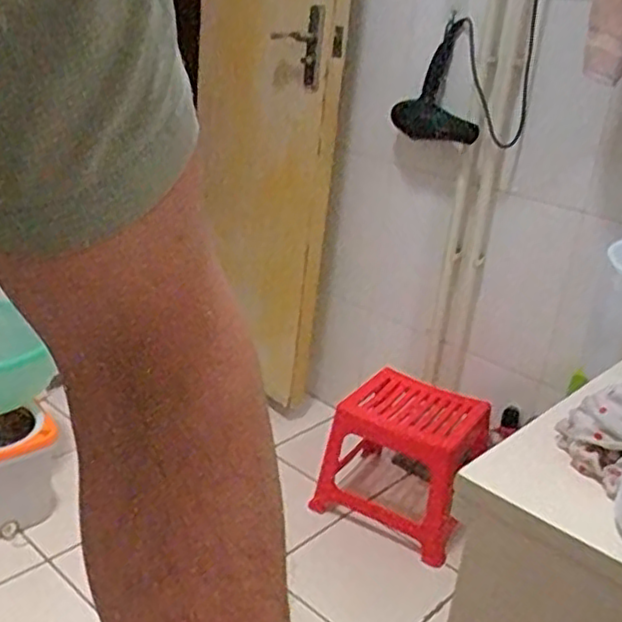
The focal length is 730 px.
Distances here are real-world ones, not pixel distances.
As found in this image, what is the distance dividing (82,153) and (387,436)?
151.6cm

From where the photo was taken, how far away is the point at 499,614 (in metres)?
0.641

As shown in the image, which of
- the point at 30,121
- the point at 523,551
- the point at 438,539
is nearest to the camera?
the point at 30,121

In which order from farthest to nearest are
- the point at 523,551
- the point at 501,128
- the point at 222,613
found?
1. the point at 501,128
2. the point at 523,551
3. the point at 222,613

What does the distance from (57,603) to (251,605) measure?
4.484 ft

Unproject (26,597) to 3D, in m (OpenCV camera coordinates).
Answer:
(-0.578, 0.582, 1.478)

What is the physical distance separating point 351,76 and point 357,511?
101.9cm

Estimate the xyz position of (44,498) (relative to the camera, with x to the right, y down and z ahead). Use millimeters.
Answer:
(-571, 402, 1562)

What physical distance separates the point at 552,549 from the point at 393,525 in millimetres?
1188

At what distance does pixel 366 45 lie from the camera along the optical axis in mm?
1752

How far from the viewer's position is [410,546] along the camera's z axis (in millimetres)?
1667

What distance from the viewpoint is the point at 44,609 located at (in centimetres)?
146.7

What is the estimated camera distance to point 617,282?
1070mm

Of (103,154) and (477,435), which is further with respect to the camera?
(477,435)

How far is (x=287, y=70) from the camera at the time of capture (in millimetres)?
1696

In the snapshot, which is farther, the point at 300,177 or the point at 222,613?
the point at 300,177

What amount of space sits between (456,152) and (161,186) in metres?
1.504

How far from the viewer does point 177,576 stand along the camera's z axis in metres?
0.277

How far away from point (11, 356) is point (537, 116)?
123.6 centimetres

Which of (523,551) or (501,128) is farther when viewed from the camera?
(501,128)

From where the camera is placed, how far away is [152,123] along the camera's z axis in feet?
0.829

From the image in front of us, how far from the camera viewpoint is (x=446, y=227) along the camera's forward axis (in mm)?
1845

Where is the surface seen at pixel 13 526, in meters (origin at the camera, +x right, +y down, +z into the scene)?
(-0.630, 0.456, 1.542)
